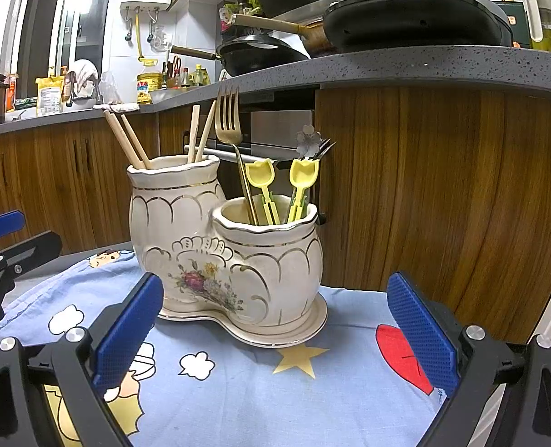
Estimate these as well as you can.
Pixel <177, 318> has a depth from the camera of 23.4 cm.
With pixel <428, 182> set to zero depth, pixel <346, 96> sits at 7.0 cm.
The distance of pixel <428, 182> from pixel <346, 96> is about 18.7 cm.
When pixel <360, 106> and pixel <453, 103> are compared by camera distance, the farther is pixel <360, 106>.
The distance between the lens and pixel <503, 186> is 24.5 cm.
